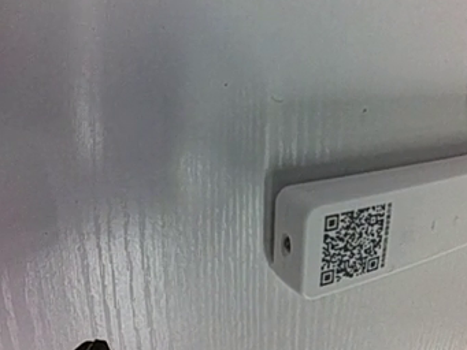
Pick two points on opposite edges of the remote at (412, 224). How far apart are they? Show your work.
Real size ≈ 3.8 cm
Opposite edges: (402, 166), (419, 263)
Apparent size = √((419 - 402)² + (263 - 166)²) = 98 px
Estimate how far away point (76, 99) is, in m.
0.116
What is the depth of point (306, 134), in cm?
15.7
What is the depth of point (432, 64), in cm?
18.4
